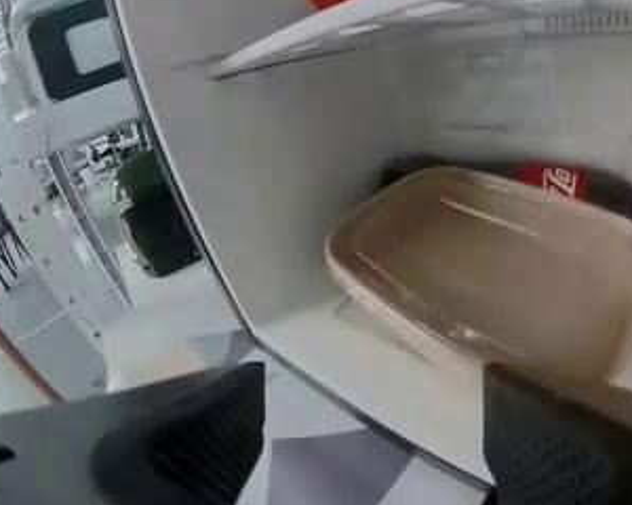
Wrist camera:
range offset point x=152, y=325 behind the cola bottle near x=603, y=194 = 0.232 m
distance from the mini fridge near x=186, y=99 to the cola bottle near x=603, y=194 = 0.255 m
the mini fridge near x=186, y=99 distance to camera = 0.161 m
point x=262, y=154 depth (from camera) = 0.198 m
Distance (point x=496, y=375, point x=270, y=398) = 0.200 m
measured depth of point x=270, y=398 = 0.240 m
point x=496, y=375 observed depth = 0.075 m
